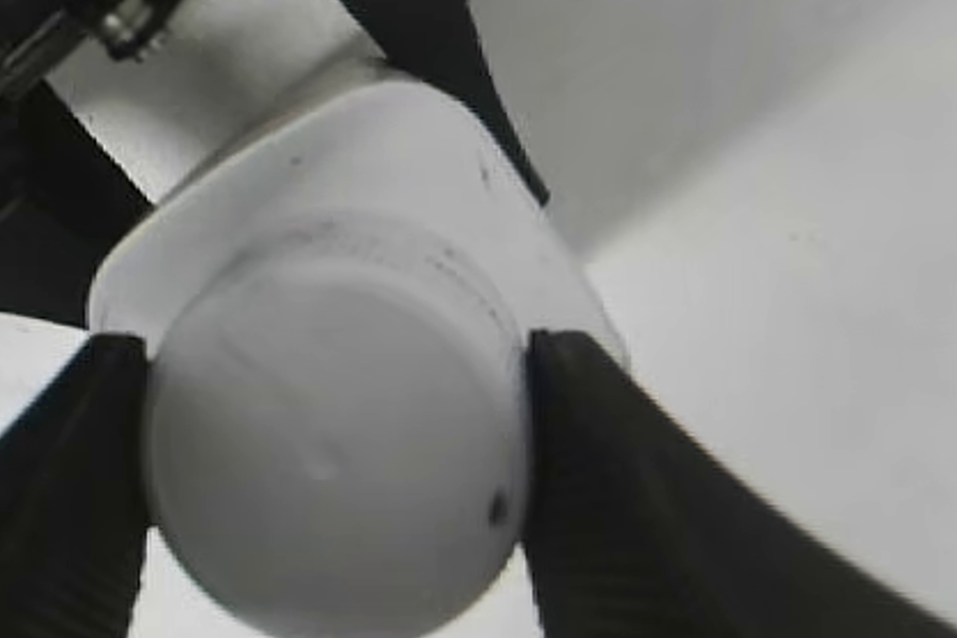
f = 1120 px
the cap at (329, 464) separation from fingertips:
19 millimeters
